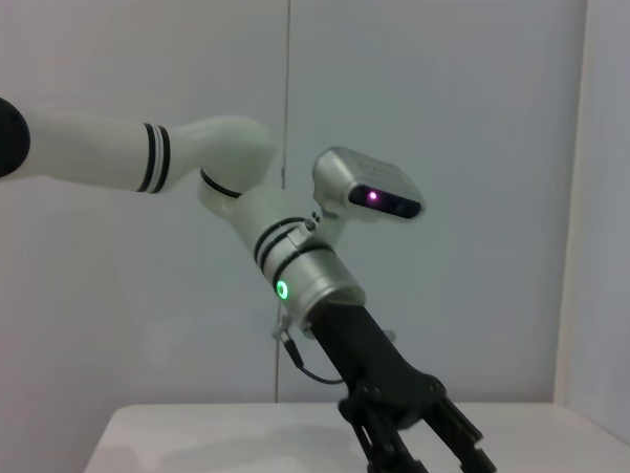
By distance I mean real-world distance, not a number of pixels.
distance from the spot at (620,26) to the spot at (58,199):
635mm
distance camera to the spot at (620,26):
692mm
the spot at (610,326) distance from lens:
706mm
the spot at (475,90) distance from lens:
736mm
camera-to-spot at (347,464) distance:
615mm
